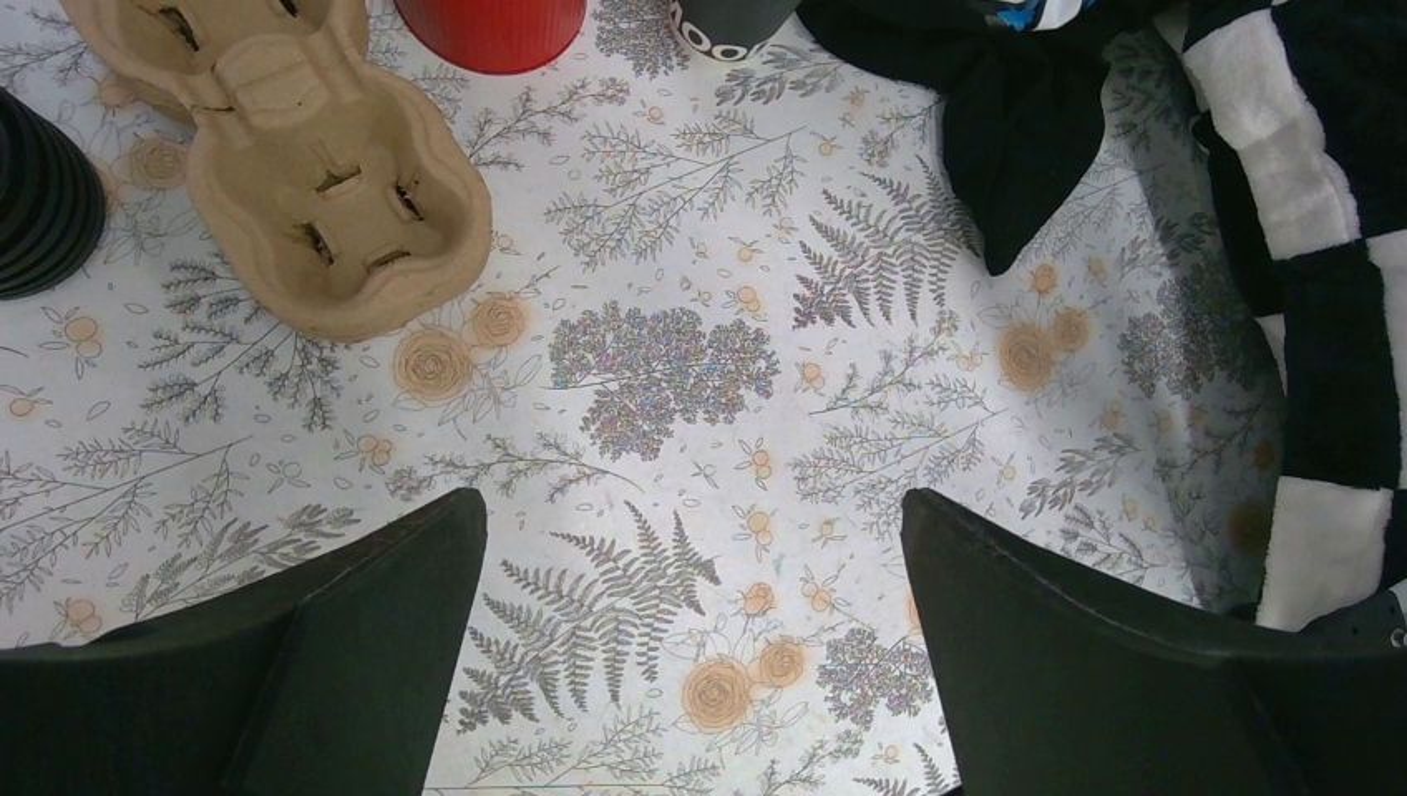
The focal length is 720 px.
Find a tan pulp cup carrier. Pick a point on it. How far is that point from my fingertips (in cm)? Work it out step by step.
Where the fingertips would meet: at (696, 495), depth ≈ 14.9 cm
Tan pulp cup carrier: at (339, 191), depth ≈ 33.4 cm
Forward = object depth - fingertip depth = 33.4 - 14.9 = 18.5 cm
Right of the fingertips ≈ -17.1 cm
Down from the fingertips ≈ -12.0 cm
Distance = √(forward² + right² + down²) = √(18.5² + (-17.1)² + (-12.0)²) = 27.9 cm
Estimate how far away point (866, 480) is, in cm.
43.3
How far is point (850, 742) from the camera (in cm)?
41.9
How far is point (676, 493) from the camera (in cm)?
40.2
